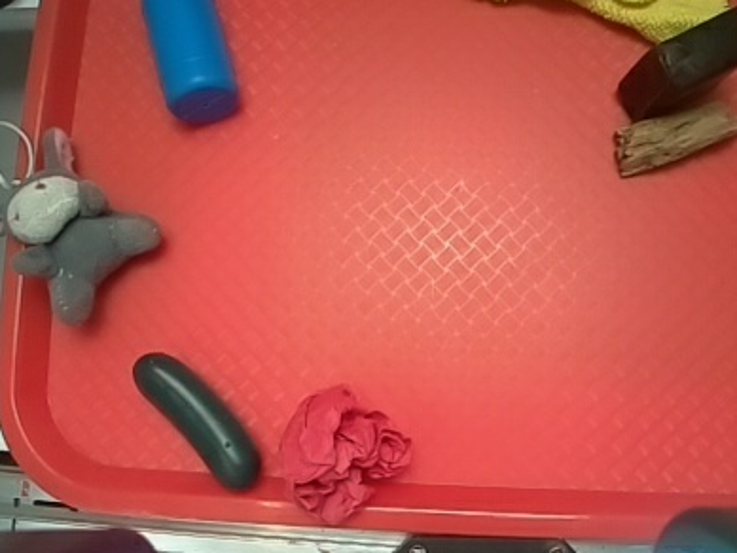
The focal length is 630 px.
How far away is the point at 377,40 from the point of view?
0.971 feet

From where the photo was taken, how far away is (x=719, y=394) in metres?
0.26

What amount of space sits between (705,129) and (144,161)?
249 mm

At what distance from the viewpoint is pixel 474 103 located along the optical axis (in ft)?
0.94

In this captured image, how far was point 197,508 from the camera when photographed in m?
0.25

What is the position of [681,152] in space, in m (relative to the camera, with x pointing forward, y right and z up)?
(0.271, 0.136, 0.055)

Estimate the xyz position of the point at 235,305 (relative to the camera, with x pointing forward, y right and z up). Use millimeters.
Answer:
(276, -58, -13)

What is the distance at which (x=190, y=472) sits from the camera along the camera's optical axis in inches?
10.36

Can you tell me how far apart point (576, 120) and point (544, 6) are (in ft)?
0.19

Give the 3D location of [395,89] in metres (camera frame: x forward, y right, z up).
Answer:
(0.291, 0.012, 0.084)

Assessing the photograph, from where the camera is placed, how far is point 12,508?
280 mm

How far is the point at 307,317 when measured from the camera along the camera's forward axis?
27.3cm

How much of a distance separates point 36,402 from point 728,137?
32.8 cm

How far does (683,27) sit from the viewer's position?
278 millimetres

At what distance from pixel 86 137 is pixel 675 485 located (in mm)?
306

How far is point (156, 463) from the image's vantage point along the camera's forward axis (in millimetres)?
265

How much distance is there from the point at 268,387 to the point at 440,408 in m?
0.07

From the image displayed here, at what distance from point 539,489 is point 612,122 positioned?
0.545 ft
